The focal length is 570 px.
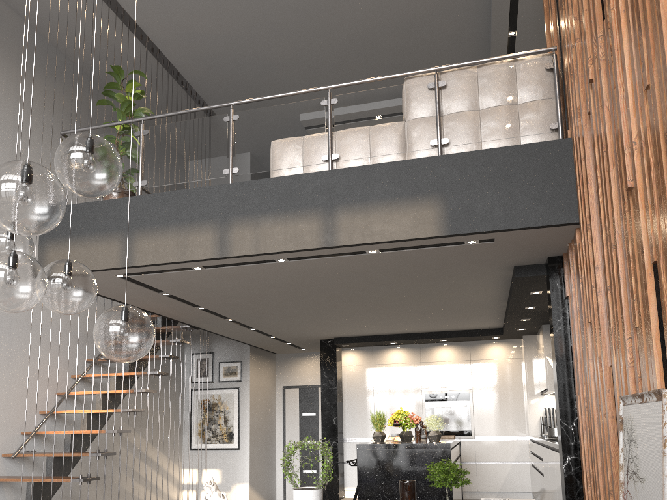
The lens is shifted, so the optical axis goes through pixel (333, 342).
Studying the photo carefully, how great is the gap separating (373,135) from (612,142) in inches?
75.8

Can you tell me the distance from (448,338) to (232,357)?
350 cm

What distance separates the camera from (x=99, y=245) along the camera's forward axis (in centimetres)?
474

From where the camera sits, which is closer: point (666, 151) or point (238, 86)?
point (666, 151)

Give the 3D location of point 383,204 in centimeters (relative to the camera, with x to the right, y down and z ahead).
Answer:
(37, -101, 416)

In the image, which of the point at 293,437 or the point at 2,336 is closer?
the point at 2,336

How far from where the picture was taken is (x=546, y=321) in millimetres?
6940

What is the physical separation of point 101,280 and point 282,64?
4047mm

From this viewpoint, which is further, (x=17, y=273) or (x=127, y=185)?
(x=127, y=185)

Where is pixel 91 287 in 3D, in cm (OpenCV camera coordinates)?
(-103, -23, 242)

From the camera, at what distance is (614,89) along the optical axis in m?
2.72

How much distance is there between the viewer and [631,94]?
8.05ft

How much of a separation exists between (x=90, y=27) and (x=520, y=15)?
487 cm

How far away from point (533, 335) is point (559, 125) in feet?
14.6

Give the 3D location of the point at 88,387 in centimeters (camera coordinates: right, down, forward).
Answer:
(-309, 56, 720)

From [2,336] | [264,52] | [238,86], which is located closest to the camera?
[2,336]

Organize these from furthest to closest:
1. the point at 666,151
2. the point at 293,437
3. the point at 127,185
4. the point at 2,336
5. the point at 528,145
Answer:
the point at 293,437 > the point at 2,336 > the point at 127,185 > the point at 528,145 > the point at 666,151

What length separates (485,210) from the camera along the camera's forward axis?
13.0 feet

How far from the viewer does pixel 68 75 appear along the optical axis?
7136 millimetres

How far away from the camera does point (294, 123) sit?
4.52m

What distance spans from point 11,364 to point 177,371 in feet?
11.2

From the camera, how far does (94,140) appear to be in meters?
2.08

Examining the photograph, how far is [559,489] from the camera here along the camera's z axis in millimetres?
4860
